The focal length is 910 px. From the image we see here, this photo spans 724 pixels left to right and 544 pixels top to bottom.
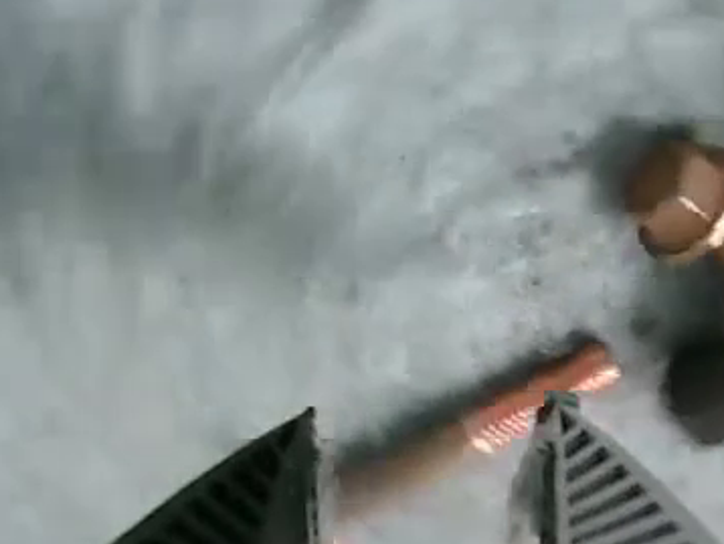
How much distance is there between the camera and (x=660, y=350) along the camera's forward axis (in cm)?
17.1

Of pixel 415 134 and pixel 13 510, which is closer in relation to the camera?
pixel 415 134

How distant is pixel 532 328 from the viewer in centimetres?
17.0

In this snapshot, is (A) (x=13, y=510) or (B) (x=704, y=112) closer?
(B) (x=704, y=112)

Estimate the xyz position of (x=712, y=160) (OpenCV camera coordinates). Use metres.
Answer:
(0.055, -0.017, 0.144)

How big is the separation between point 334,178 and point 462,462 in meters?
0.066

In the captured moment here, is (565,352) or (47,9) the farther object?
(565,352)

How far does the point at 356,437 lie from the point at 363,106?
0.069m

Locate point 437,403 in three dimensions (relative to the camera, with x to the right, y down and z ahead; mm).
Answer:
(15, 26, 179)

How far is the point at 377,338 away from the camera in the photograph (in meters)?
0.172

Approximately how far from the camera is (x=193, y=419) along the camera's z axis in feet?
0.597

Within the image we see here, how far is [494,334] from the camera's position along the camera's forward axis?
0.170 meters

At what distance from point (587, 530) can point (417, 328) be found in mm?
73

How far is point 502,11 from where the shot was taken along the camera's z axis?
0.143 m

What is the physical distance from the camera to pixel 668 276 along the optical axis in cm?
16.3

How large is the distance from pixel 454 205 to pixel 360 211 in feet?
0.053

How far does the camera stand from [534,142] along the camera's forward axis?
0.152m
